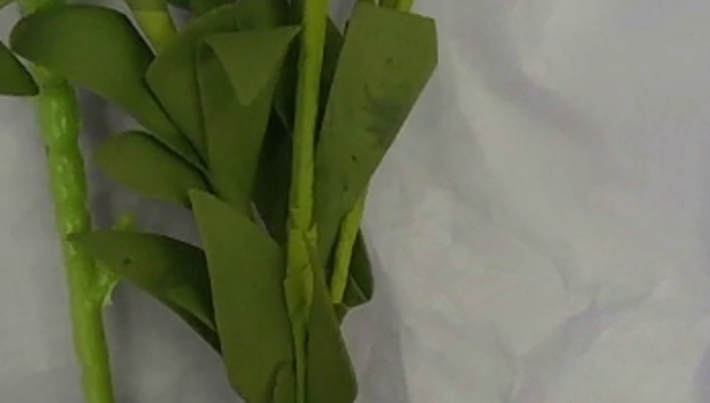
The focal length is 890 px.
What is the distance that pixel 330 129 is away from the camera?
123 mm

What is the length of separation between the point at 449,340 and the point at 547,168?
0.035 meters

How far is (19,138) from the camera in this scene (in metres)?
0.143

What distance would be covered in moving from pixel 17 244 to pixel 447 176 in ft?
0.238

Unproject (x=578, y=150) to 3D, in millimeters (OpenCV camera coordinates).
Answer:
(40, -9, 159)

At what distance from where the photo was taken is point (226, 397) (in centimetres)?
14.9

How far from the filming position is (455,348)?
15.6 centimetres

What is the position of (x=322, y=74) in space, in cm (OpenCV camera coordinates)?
(-0.4, -1.7, 12.4)

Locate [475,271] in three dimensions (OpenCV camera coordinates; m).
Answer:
(0.021, 0.013, 0.156)

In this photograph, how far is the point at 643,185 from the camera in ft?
0.531

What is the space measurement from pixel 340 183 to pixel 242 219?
1.5 centimetres

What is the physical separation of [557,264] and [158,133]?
2.95 inches

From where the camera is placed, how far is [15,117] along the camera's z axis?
14.2 cm

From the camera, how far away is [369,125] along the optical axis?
0.125 metres

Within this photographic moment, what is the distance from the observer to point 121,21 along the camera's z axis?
0.415 ft

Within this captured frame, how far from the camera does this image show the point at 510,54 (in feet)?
0.515

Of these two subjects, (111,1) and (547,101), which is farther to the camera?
(547,101)

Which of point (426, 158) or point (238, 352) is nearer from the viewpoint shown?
point (238, 352)

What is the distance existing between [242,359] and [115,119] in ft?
0.146

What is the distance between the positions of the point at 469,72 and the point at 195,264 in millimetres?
59
